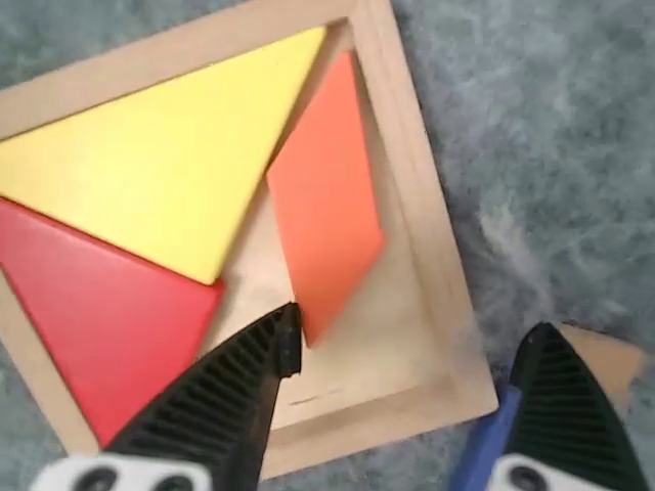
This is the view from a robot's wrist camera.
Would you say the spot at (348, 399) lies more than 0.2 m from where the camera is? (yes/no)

no

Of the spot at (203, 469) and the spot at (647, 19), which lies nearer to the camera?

the spot at (203, 469)

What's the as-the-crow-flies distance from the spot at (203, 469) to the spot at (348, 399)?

about 0.077 m

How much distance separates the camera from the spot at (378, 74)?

about 0.113 m

